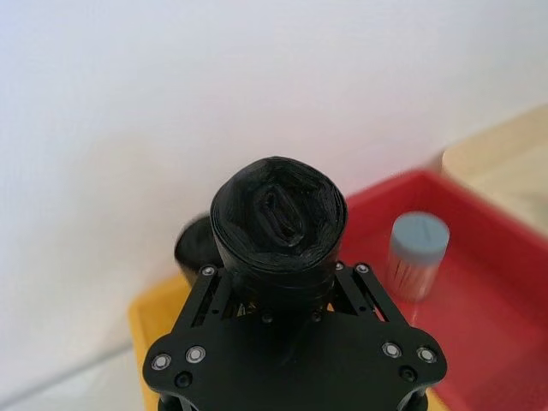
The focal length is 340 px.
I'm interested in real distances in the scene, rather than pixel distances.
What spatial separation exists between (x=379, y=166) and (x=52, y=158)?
311 millimetres

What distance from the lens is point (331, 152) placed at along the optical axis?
0.333 meters

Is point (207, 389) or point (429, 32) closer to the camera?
point (207, 389)

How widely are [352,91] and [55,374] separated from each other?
0.392 meters

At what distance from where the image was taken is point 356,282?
0.154 m

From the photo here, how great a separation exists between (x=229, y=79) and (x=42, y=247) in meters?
0.184

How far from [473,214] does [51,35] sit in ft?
1.296

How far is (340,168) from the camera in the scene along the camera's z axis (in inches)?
13.79

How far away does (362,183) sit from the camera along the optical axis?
38.2 centimetres

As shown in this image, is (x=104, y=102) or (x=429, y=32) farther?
(x=429, y=32)

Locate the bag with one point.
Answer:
[277,214]

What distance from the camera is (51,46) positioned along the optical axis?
0.613 feet

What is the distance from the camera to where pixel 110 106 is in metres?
0.214

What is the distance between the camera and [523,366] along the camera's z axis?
29.9 cm

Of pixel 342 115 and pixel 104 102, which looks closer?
pixel 104 102

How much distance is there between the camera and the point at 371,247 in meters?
0.414

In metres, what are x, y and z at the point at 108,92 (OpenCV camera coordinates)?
(-0.103, -0.071, 0.209)

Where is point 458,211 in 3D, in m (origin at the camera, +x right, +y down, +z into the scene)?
(0.209, 0.006, 0.378)
